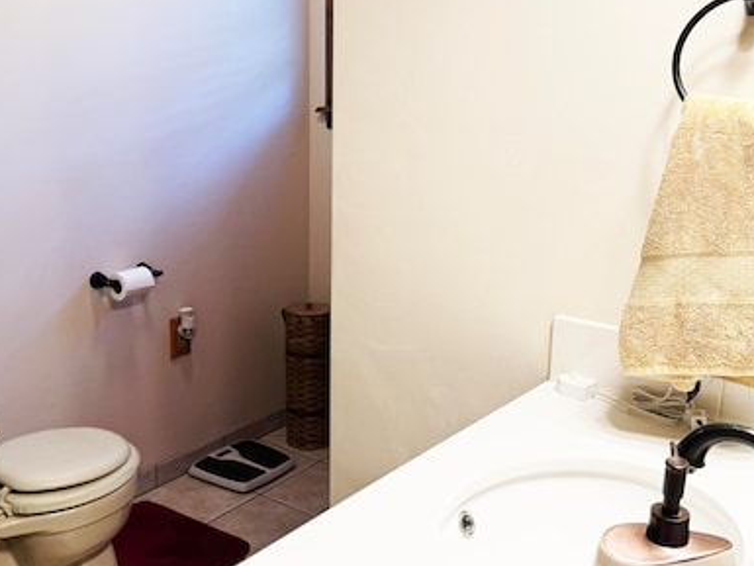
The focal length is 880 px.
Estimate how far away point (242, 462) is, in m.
3.174
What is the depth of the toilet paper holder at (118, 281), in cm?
270.7
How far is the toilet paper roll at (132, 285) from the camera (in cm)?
272.6
